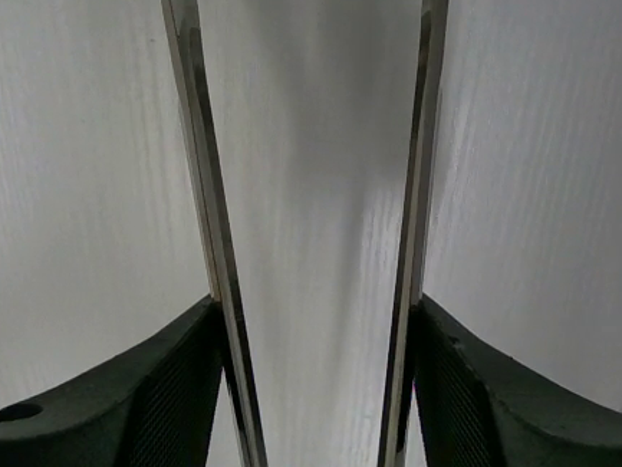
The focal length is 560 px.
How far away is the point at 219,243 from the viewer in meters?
0.197

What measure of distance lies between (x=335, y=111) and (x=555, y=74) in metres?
0.067

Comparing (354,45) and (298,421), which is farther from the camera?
(298,421)

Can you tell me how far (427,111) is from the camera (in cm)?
17.2

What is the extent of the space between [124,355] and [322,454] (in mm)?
159

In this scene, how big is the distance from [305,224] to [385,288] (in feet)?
0.123

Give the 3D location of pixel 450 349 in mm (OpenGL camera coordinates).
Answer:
(26, -21, -104)

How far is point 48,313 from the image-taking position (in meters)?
0.215

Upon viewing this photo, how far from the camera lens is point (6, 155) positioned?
0.614 feet

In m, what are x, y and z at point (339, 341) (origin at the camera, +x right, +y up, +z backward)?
(0.011, -0.040, -0.212)

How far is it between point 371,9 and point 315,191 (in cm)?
5.9

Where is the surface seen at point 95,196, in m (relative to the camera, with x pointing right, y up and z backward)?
(-0.072, 0.013, -0.192)

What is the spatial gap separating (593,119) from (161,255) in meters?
0.149

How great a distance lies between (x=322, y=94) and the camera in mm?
172

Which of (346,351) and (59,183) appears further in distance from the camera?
(346,351)

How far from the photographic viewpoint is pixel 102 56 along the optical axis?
0.171m

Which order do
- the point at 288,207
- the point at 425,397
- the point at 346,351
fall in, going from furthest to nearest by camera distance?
the point at 346,351, the point at 288,207, the point at 425,397

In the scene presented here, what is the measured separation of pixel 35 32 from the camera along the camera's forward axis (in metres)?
0.169

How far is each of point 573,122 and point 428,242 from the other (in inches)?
2.33

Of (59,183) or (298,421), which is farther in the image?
(298,421)

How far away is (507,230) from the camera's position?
0.188 metres

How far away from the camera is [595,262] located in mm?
191

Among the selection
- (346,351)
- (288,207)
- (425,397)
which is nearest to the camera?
(425,397)
